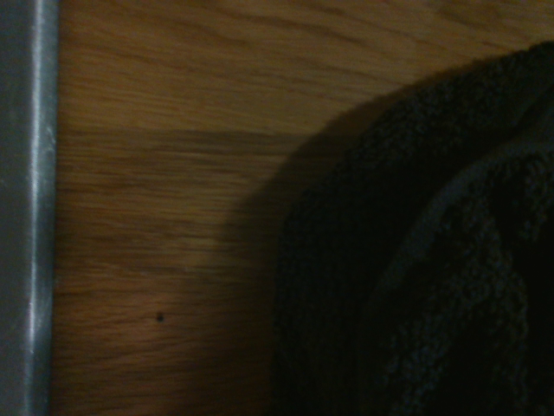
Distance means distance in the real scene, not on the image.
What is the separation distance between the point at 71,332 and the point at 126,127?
6.9cm

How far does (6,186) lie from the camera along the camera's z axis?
0.16m

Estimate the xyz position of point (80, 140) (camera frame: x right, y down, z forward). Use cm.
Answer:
(-6.6, -2.1, 17.5)

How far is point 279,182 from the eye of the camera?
17.8 centimetres

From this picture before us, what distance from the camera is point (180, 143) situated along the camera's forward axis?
177 millimetres

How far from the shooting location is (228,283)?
176 mm

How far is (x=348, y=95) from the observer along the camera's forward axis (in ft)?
0.59

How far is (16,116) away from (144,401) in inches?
3.90

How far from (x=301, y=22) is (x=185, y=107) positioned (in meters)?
0.05

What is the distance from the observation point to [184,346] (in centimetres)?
17.4

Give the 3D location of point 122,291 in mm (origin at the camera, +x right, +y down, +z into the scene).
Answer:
(-51, 29, 174)

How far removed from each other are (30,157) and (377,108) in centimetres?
11.4

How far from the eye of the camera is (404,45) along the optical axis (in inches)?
7.20

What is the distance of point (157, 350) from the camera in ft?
0.57

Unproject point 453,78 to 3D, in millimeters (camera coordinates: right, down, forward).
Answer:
(60, -43, 181)

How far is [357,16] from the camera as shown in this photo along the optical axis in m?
0.18

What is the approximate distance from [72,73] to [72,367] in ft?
0.32

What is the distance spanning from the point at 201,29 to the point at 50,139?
62mm
